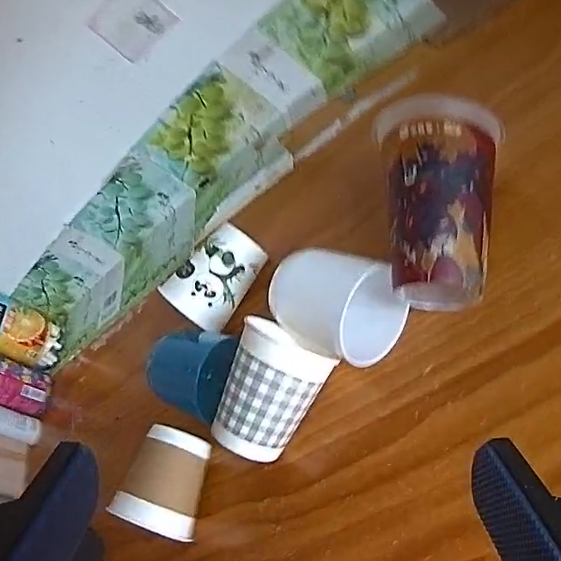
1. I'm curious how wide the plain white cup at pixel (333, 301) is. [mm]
65 millimetres
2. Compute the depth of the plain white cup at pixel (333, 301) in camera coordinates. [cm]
32.3 centimetres
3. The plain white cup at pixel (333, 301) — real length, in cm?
9.7 centimetres
